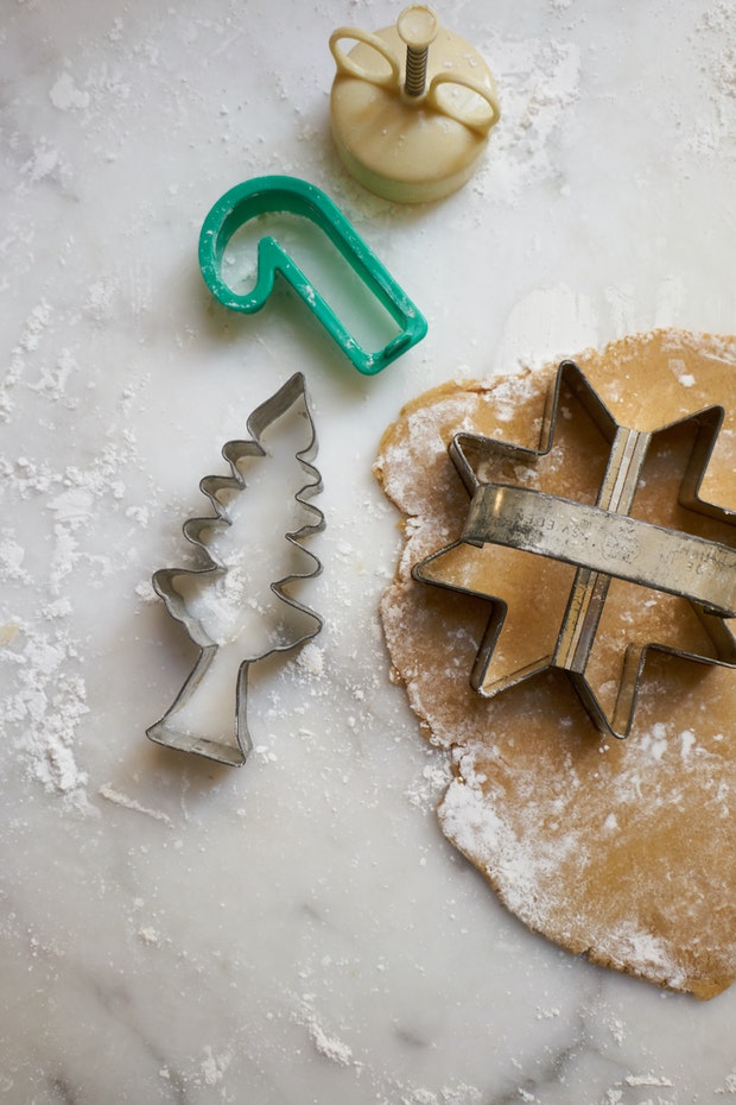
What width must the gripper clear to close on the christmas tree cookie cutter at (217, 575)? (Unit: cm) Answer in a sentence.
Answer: Width-wise, the christmas tree cookie cutter at (217, 575) comes in at 5.0 cm.
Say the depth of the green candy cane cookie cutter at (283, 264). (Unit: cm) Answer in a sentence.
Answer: The estimated depth of the green candy cane cookie cutter at (283, 264) from the camera is 36.6 cm.
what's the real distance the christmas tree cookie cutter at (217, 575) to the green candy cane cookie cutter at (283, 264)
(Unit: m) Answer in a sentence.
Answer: Taking depth into account, the christmas tree cookie cutter at (217, 575) and the green candy cane cookie cutter at (283, 264) are 0.094 m apart.
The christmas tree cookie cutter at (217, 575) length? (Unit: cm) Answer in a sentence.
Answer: The estimate for the length of the christmas tree cookie cutter at (217, 575) is 11.3 cm.
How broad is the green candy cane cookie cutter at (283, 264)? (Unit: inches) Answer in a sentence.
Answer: The green candy cane cookie cutter at (283, 264) is roughly 1.6 in across.
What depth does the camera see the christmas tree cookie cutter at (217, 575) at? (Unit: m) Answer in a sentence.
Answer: From where the picture was taken, the christmas tree cookie cutter at (217, 575) is about 0.369 m away.
